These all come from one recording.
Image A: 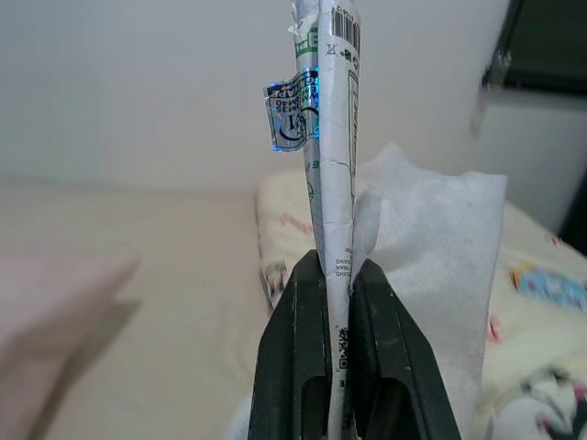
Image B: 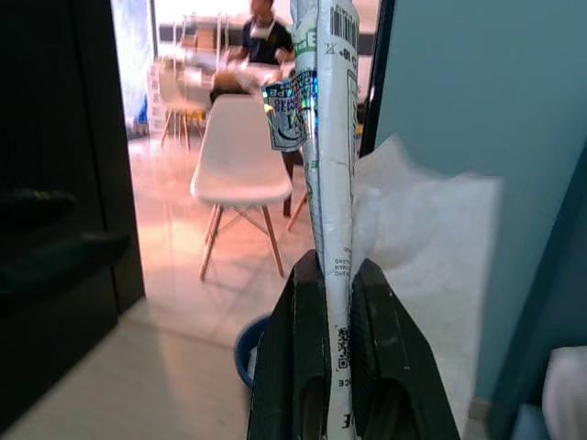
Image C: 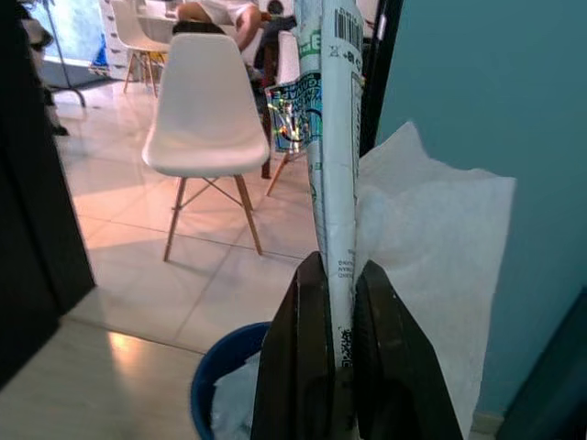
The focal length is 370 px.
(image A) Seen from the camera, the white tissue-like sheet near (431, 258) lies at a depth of 12 centimeters.
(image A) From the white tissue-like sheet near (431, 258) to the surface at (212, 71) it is 83 centimeters.
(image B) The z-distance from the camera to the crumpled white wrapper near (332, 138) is 9 centimeters.
